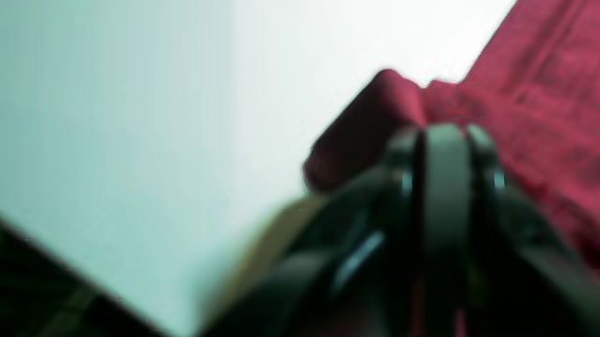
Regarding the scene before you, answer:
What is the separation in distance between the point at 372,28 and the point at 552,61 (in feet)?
0.253

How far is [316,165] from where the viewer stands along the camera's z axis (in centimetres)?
19.5

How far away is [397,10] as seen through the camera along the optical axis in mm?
220

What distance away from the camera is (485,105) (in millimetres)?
194

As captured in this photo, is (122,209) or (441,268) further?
(122,209)

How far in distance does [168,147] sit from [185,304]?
0.060 metres

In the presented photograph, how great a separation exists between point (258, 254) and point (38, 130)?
0.098 meters

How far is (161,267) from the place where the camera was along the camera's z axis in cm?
19.6

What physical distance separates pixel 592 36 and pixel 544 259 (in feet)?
0.556

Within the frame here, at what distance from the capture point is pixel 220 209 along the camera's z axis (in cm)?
20.0

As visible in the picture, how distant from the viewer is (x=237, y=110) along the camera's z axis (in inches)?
8.42

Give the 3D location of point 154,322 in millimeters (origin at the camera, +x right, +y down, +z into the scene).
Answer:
(-48, 53, 191)

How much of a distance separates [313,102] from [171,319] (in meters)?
0.094

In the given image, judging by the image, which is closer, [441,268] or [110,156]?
[441,268]

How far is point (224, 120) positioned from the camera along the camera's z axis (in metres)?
0.213

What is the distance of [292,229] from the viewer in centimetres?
19.3

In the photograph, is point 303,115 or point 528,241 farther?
point 303,115

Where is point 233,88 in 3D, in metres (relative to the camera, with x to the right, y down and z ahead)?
(-0.024, -0.031, 0.218)

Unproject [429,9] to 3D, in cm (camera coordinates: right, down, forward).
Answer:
(5.6, -6.9, 21.7)

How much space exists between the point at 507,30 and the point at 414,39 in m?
0.040

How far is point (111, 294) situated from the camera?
0.197m
